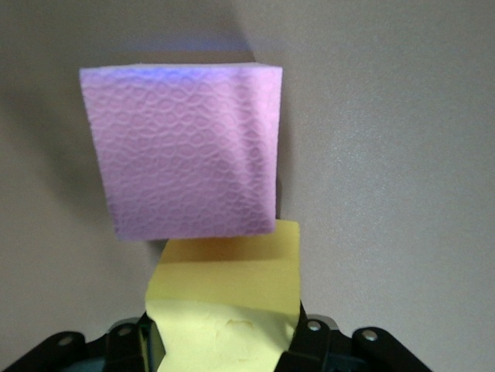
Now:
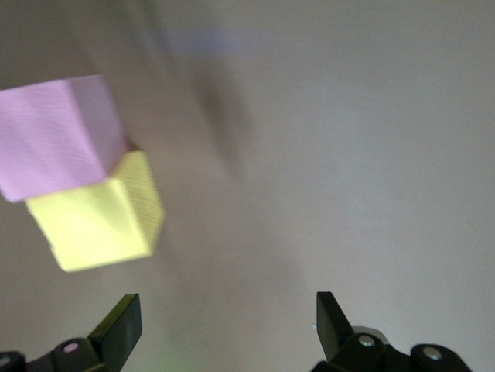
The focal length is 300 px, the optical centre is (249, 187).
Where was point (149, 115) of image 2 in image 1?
[299, 133]
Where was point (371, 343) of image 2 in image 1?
on the gripper
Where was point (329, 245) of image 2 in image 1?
[451, 332]
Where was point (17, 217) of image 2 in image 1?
[70, 223]
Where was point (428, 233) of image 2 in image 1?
out of view
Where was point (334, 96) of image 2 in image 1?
out of view
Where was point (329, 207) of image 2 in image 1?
[474, 291]
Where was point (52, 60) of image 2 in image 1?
[193, 29]
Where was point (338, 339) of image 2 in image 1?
on the gripper
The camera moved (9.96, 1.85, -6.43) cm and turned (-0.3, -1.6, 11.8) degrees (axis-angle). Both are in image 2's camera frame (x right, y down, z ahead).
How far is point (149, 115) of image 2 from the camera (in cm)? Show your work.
Match in image 1: (299, 133)
Lens distortion: small
Corrected for the turn = (299, 133) rotated by (0.3, 1.6, -11.8) degrees = (295, 121)
Disparity in x = 295 - 149 = 146 px
Pixels from centre = 295 - 249 = 46 px
Depth = (focal length * move right - pixels from centre * move ahead) / disparity = (300 * 9.96 - 46 * (-6.43)) / 146 = (2988 - (-295.78)) / 146 = 3283.78 / 146 = 22.5 cm
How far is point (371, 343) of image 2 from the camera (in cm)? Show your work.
Match in image 1: it moves with the camera, so can't triangulate
Estimated depth ≈ 10.1 cm
